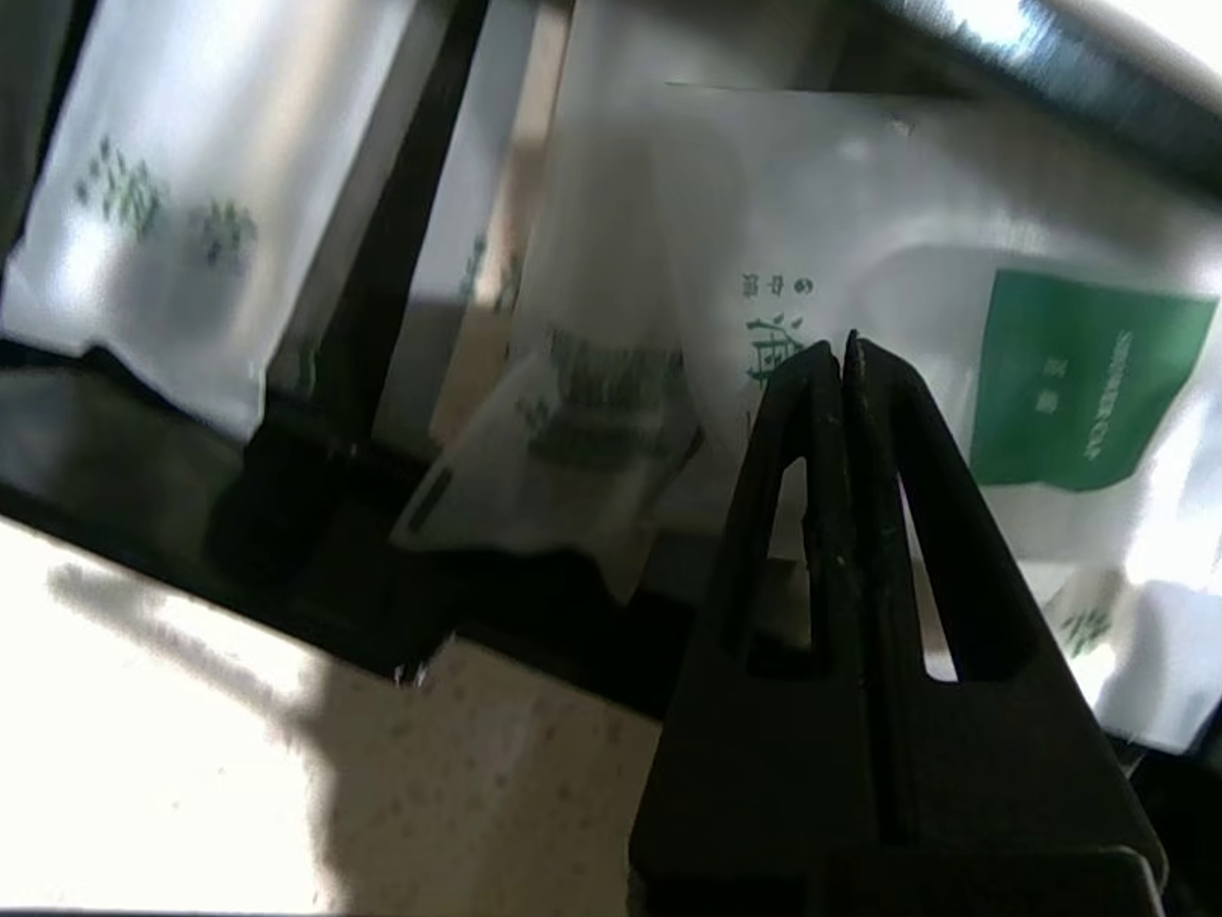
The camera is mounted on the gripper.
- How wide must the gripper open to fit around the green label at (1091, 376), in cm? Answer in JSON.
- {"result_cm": 2.8}
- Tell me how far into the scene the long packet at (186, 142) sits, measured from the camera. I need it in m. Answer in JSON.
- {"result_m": 0.127}
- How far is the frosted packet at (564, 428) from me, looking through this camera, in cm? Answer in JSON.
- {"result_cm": 13.9}
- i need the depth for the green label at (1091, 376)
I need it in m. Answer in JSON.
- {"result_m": 0.137}
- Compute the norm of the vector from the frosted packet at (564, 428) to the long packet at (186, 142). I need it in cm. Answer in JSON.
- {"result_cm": 6.1}
